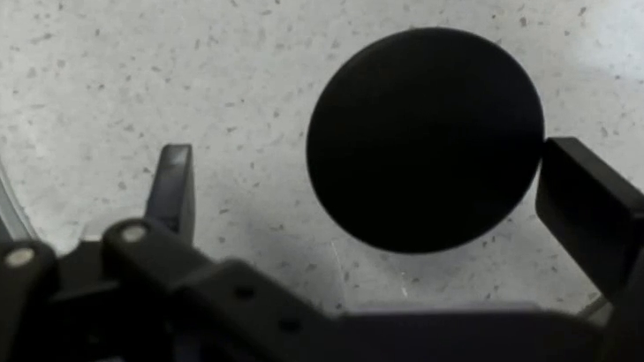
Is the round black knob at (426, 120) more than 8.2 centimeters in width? No.
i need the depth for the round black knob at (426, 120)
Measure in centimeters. 15.2
